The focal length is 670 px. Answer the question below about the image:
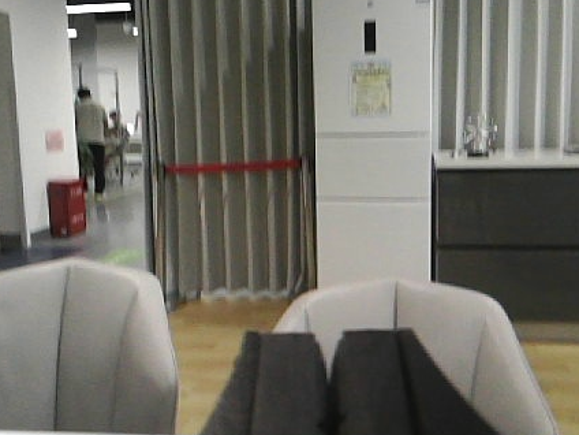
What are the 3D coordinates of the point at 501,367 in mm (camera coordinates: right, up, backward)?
(309, -218, -977)

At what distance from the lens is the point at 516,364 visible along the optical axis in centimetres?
97.3

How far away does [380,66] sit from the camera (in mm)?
3131

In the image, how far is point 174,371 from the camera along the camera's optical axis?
45.83 inches

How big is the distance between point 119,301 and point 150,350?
0.130m

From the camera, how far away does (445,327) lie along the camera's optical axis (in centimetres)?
105.0

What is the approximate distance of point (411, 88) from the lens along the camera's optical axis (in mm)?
3116

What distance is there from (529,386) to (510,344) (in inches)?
2.84

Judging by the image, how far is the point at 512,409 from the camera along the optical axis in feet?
3.088

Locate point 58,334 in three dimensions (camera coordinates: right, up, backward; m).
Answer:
(-0.431, -0.217, -1.290)

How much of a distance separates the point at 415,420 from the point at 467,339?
984 mm

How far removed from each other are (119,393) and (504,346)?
0.663 m

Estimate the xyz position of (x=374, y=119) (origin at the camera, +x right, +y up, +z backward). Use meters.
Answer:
(0.409, 0.468, -3.194)

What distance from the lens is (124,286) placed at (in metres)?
1.273

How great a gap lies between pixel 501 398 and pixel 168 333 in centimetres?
58.1

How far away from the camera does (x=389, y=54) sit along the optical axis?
122.37 inches

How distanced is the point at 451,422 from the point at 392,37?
3154 mm

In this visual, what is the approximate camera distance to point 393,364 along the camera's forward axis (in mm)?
107
